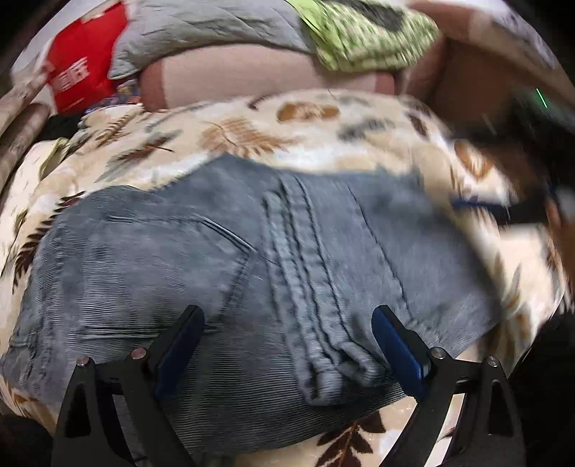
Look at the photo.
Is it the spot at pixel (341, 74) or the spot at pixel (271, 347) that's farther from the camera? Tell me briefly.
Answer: Probably the spot at pixel (341, 74).
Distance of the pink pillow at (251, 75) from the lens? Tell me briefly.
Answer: 46.1 centimetres.
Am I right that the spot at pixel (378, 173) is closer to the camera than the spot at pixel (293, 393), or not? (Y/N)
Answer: N.
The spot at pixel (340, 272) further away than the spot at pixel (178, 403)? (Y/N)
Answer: Y.
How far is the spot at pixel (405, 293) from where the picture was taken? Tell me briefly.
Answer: Somewhere near 14.0 centimetres.
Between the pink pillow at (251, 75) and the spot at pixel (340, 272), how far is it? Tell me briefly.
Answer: About 59.2 centimetres apart.
